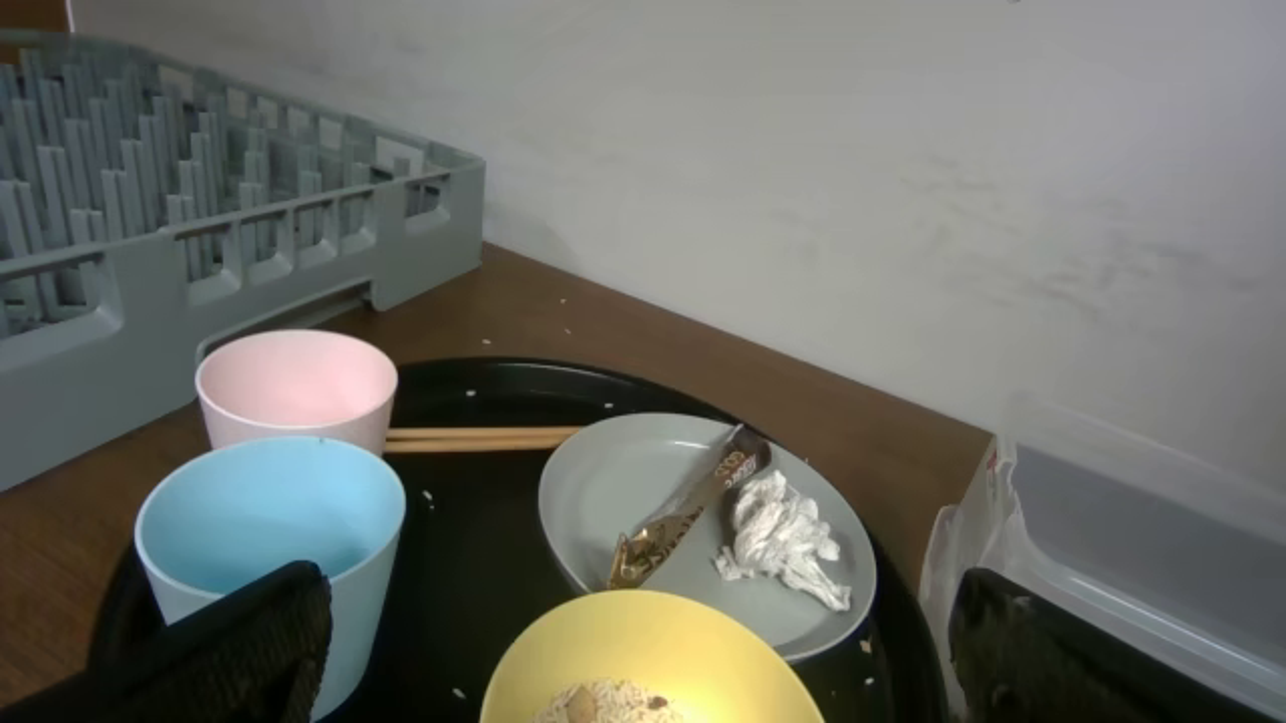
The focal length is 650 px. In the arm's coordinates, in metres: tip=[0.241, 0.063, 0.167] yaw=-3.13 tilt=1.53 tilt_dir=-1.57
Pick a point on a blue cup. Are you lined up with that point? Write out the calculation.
Blue cup: pixel (272, 533)
Spot straight below the gripper: below the image
Error right in the image ≈ -0.114 m
Error up in the image ≈ 0.118 m
Image right, in the arm's axes = (cos(yaw), sin(yaw)) = (cos(-3.13), sin(-3.13)) = (-1.000, -0.012)
Image up, in the arm's axes = (-sin(yaw), cos(yaw)) = (0.012, -1.000)
Move = error right × image right + error up × image up = -0.114 × (-1.000, -0.012) + 0.118 × (0.012, -1.000) = (0.115, -0.117) m
Target = tip + move = (0.241, 0.063) + (0.115, -0.117) = (0.356, -0.054) m
Length of the move = √(0.115² + (-0.117)²) = 0.164 m
Lined up (within 0.02 m)? 0.164 ≥ 0.02, so no
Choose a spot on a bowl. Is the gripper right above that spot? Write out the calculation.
Bowl: pixel (644, 653)
Spot straight below the gripper: below the image
Error right in the image ≈ 0.035 m
Error up in the image ≈ 0.111 m
Image right, in the arm's axes = (cos(yaw), sin(yaw)) = (cos(-3.13), sin(-3.13)) = (-1.000, -0.012)
Image up, in the arm's axes = (-sin(yaw), cos(yaw)) = (0.012, -1.000)
Move = error right × image right + error up × image up = 0.035 × (-1.000, -0.012) + 0.111 × (0.012, -1.000) = (-0.034, -0.111) m
Target = tip + move = (0.241, 0.063) + (-0.034, -0.111) = (0.207, -0.048) m
Length of the move = √((-0.034)² + (-0.111)²) = 0.116 m
Lined up (within 0.02 m)? 0.116 ≥ 0.02, so no
